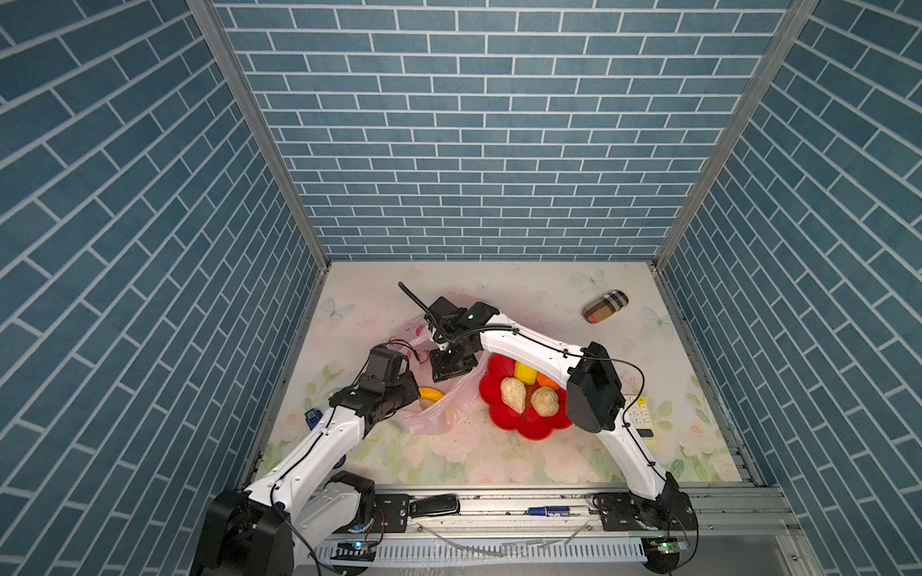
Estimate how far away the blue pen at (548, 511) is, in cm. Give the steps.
Actual span ~ 9.8 cm
Edges: (524, 511), (571, 511)
Span in the image = 571 - 524 = 47 px
Focal length ~ 350 px
Depth = focal length * actual span / span in the image = 350 * 9.8 / 47 = 73.0 cm
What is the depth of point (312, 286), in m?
1.214
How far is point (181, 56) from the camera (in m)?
0.674
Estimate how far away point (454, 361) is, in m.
0.765
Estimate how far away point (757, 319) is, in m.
0.843
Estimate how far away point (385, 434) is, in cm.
86.5
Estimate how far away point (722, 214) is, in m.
0.967
